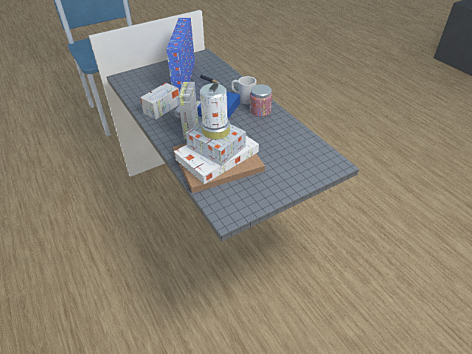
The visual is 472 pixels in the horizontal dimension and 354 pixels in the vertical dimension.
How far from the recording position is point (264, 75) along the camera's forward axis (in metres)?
2.931

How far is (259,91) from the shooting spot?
1361mm

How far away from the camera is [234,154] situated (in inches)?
45.64

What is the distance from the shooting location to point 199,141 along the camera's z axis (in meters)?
1.129

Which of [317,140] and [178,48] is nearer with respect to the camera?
[317,140]

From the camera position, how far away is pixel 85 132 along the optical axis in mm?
2437

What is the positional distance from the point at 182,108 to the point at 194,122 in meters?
0.079

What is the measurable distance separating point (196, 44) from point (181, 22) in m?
0.297

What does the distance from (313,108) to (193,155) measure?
1.622 meters

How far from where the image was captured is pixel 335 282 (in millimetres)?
1633

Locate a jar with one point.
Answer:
(260,100)

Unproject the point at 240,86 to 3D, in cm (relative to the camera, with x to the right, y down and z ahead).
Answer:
(1.8, -34.1, 143.0)

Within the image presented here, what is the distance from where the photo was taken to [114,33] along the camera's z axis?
1.619 metres

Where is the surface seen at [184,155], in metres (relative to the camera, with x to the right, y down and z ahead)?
(-0.160, -0.067, 1.169)

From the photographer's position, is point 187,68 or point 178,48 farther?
point 187,68

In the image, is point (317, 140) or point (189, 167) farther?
point (317, 140)

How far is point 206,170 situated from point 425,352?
1.084 m

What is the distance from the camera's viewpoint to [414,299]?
1.569 metres
